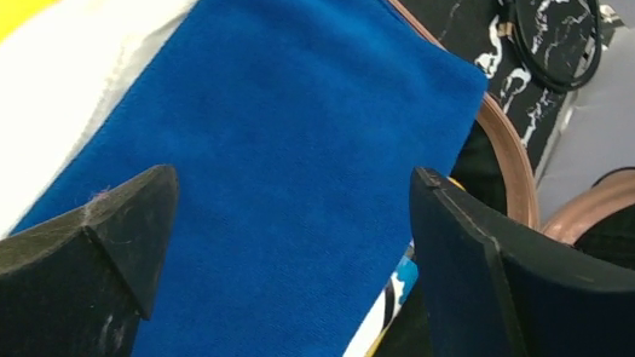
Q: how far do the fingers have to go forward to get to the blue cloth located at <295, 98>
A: The forward offset of the blue cloth located at <295, 98> from the gripper's fingertips along the gripper's axis is 8.1 centimetres.
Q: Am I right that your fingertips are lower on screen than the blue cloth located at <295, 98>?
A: Yes.
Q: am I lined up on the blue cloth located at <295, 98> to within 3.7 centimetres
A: No
